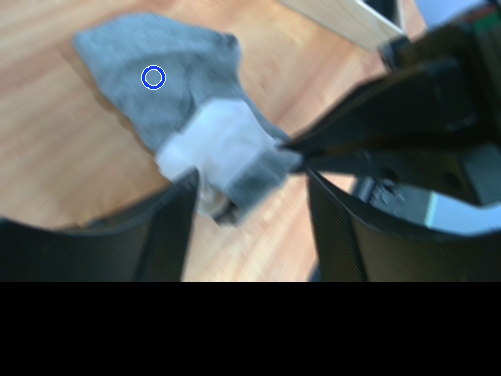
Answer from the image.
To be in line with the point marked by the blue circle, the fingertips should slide 6.9 centimeters left.
